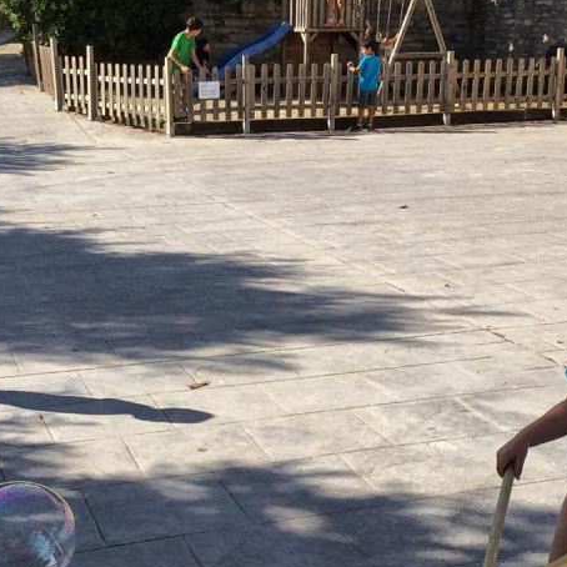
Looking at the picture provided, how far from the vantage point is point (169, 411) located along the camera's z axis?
5.33m

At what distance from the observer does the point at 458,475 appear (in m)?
4.61

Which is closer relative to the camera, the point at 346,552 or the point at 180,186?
the point at 346,552

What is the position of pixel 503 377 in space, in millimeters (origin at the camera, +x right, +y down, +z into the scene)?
(1237, 531, 5844)

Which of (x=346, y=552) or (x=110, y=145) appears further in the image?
(x=110, y=145)

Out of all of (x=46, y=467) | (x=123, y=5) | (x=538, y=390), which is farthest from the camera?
(x=123, y=5)

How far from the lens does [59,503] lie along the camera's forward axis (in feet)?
11.6

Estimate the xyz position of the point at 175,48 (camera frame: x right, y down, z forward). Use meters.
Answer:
(-1.84, -3.99, 17.85)

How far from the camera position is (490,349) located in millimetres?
6316

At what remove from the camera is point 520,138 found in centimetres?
1686

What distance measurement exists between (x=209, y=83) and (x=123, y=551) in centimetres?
1368

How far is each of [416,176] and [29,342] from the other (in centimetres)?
734

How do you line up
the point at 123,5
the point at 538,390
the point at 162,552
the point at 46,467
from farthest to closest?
the point at 123,5 > the point at 538,390 > the point at 46,467 > the point at 162,552

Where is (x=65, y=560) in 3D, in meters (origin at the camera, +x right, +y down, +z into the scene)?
(-0.75, 0.95, 3.47)

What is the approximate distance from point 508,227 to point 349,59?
54.2 ft

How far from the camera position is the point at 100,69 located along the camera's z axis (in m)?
18.5

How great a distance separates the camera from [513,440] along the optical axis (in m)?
2.80

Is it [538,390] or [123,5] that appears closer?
[538,390]

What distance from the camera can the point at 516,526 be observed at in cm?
412

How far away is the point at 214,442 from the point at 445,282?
3367mm

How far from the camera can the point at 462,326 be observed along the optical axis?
22.2 ft

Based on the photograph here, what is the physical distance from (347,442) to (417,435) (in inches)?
14.1

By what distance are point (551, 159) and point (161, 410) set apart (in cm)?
1019
